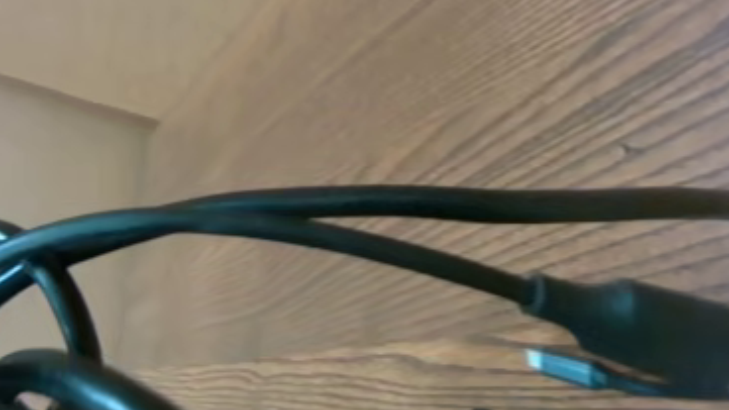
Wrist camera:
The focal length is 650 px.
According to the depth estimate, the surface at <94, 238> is 9.9 cm from the camera.
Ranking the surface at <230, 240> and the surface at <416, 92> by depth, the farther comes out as the surface at <230, 240>.
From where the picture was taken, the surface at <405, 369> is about 34.9 cm away.
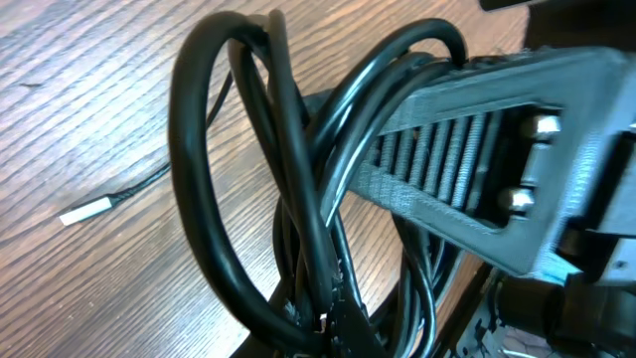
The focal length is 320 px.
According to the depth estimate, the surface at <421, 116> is 9.0 cm from the camera.
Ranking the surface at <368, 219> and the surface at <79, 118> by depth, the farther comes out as the surface at <368, 219>.
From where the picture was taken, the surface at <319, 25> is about 31.8 cm away.
